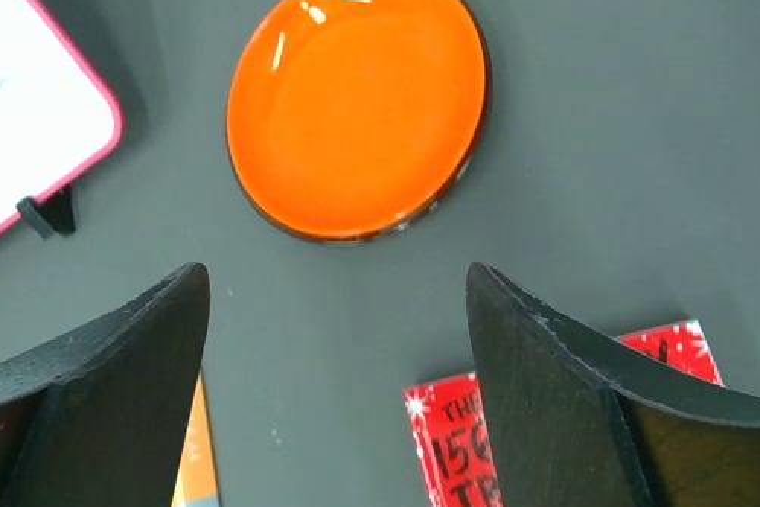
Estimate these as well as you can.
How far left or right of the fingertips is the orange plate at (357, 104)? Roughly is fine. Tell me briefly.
My estimate is 7 mm to the right.
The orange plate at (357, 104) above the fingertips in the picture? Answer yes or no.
Yes.
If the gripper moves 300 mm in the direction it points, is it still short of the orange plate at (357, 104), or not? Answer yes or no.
No
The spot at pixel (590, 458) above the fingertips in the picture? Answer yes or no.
No.
